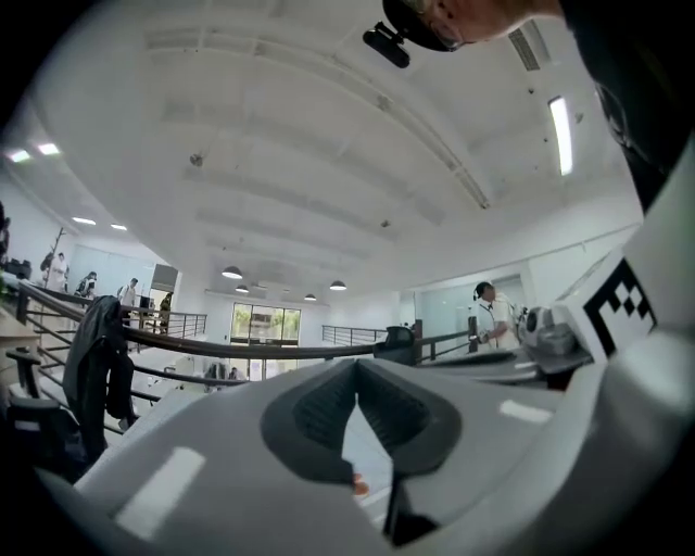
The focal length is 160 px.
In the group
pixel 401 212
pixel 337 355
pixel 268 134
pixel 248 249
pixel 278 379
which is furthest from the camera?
pixel 248 249

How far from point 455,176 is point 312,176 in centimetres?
231.0

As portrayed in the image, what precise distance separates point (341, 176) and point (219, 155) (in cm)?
200.2

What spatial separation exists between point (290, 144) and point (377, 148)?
1239 millimetres

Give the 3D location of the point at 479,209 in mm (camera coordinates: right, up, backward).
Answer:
(2572, 1384, -2650)

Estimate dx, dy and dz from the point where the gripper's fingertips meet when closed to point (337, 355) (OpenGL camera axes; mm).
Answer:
(-107, -501, -988)

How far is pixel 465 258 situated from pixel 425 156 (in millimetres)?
2088

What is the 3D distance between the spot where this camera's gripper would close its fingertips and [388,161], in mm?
2821

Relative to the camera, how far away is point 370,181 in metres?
2.569

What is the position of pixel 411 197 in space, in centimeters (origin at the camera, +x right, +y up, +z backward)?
(115.4, 156.0, -286.9)

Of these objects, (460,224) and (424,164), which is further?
(460,224)

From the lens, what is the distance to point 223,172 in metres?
2.046

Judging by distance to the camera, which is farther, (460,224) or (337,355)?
(460,224)

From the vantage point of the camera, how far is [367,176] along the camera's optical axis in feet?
8.091

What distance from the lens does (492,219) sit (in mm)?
2490

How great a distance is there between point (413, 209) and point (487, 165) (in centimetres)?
156.2

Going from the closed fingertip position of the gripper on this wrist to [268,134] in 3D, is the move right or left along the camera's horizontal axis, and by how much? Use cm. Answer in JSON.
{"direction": "left", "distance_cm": 112.3}

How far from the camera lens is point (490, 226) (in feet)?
8.290

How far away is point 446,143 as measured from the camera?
1.594m

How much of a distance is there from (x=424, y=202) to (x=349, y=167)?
5.408 feet

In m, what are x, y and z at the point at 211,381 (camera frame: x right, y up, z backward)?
(-0.819, -0.610, -0.687)

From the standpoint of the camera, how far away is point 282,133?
1.684 metres

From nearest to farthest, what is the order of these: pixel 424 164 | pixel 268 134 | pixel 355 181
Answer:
pixel 268 134 → pixel 424 164 → pixel 355 181

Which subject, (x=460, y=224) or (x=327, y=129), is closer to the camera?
(x=327, y=129)

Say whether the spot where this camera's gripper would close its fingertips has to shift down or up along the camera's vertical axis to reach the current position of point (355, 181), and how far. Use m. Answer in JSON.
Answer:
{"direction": "up", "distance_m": 1.721}

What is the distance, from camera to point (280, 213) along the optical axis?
322.1cm

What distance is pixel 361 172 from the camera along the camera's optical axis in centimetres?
238.9
